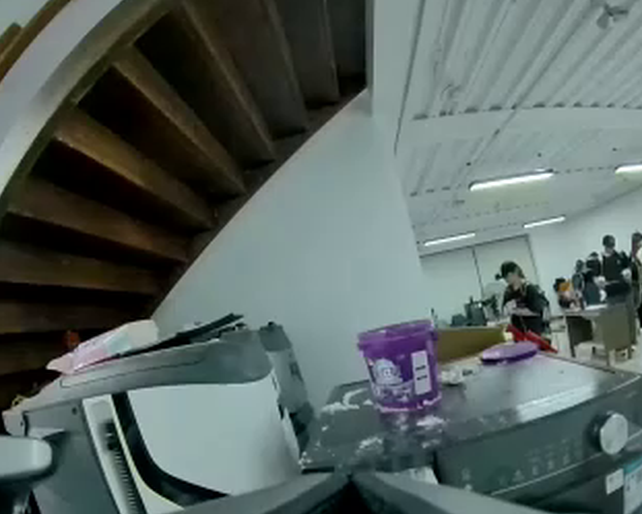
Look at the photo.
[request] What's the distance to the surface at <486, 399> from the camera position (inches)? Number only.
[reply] 18.7
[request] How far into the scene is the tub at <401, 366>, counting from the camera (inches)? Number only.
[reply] 21.4
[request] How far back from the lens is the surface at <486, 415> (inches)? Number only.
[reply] 15.9
